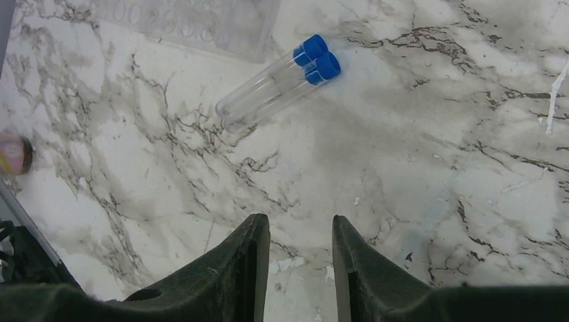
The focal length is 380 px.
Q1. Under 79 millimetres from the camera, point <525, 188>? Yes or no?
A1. No

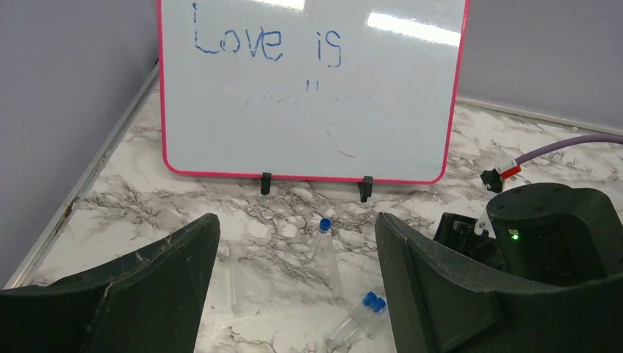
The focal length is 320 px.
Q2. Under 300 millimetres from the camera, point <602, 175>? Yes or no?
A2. No

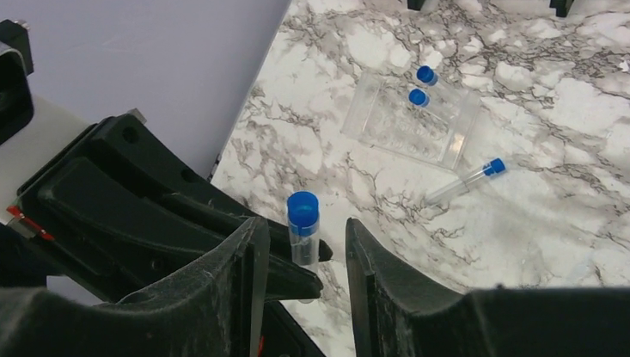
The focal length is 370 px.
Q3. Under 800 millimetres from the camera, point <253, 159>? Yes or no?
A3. Yes

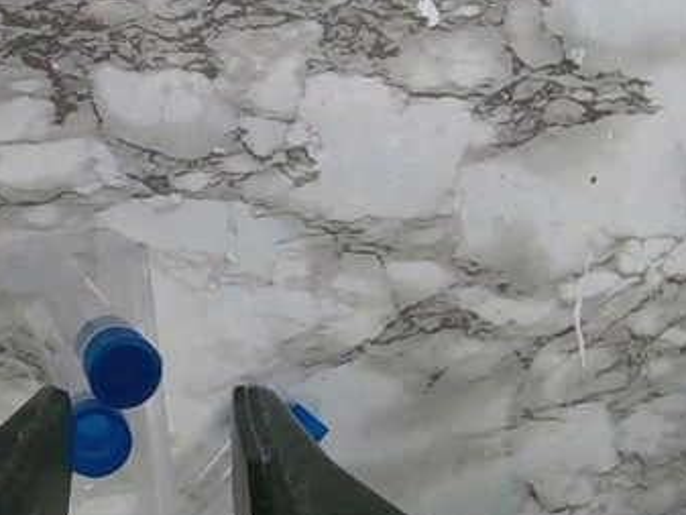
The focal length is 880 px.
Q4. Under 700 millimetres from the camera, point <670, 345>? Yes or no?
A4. Yes

